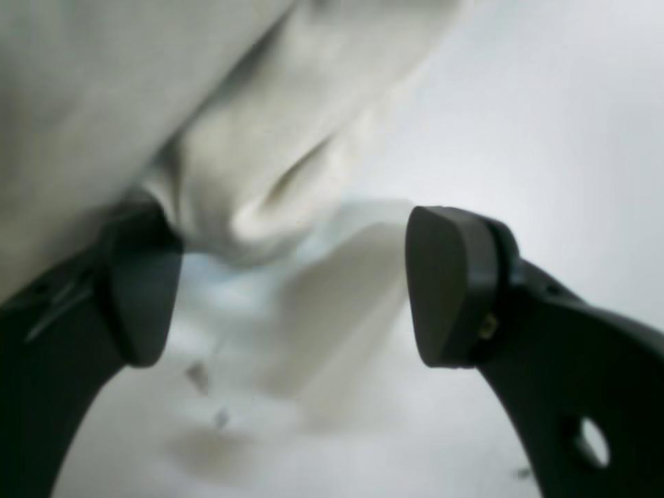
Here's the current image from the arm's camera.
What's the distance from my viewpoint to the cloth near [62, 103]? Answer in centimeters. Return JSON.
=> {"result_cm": 8.8}
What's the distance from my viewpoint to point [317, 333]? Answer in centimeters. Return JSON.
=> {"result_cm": 11.7}
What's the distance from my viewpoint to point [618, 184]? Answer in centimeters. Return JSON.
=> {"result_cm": 11.6}
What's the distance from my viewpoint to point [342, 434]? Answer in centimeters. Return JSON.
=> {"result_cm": 12.2}
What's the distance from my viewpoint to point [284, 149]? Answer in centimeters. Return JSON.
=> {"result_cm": 9.2}
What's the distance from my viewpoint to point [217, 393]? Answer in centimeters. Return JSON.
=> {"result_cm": 11.7}
